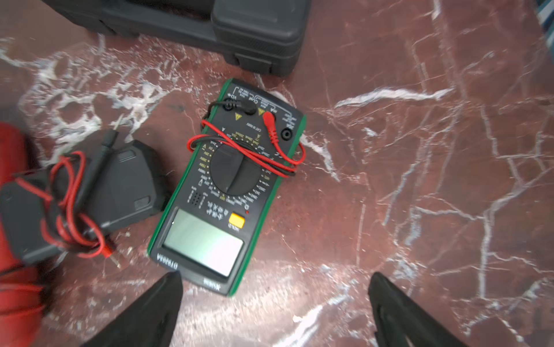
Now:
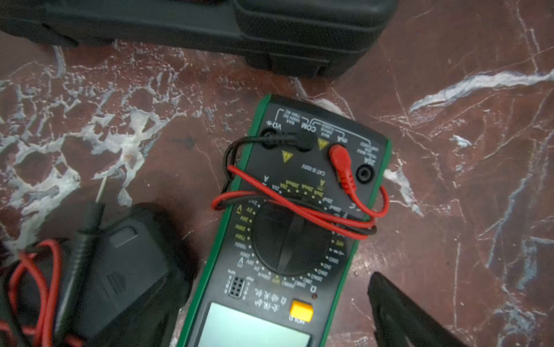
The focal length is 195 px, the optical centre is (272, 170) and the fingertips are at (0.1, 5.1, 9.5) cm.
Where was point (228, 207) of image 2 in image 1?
[197, 146]
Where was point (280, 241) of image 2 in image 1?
[227, 169]
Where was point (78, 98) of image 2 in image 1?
[109, 69]
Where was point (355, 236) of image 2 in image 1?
[278, 173]
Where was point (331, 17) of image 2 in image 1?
[263, 35]
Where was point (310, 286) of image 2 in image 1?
[245, 205]
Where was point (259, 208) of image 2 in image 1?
[217, 148]
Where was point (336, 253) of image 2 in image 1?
[263, 184]
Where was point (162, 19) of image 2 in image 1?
[171, 26]
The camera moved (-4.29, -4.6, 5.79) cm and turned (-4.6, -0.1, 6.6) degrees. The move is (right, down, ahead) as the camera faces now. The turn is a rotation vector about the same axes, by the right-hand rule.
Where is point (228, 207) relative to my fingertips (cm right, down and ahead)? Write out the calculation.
Match in image 1: (197, 146)
Lens distortion: small
Without the rotation = (197, 146) rotated by (4.6, 0.1, -6.6) degrees = (193, 139)
Parallax in y = 139 - 207 = -68 px
Pixels from centre = 139 - 170 = -31 px
Depth = (focal length * move down - pixels from centre * move ahead) / parallax = (195 * (-4.6) - (-31) * 5.79) / (-68) = (-897 - (-179.49)) / (-68) = -717.51 / (-68) = 10.6 cm
Right of the camera = (x - centre x) * depth / focal length = (228 - 272) * 10.6 / 195 = -2.4 cm
Down from the camera = (y - centre y) * depth / focal length = (207 - 170) * 10.6 / 195 = 2.0 cm
Offset = (right, down, depth) - fingertips = (-2.4, 2.0, 10.6) - (0.1, 5.1, 9.5) = (-2.5, -3.1, 1.1) cm
Would the fingertips close on that exact spot? no
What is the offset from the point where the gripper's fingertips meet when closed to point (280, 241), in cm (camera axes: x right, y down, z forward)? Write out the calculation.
Match in image 1: (227, 169)
Lens distortion: small
Without the rotation = (227, 169) rotated by (4.6, 0.1, -6.6) degrees = (227, 159)
Parallax in y = 159 - 241 = -82 px
Pixels from centre = 159 - 170 = -11 px
Depth = (focal length * move down - pixels from centre * move ahead) / parallax = (195 * (-4.6) - (-11) * 5.79) / (-82) = (-897 - (-63.69)) / (-82) = -833.31 / (-82) = 10.2 cm
Right of the camera: about 0.5 cm
Down from the camera: about 3.4 cm
Offset = (right, down, depth) - fingertips = (0.5, 3.4, 10.2) - (0.1, 5.1, 9.5) = (0.4, -1.7, 0.7) cm
Would the fingertips close on that exact spot? maybe
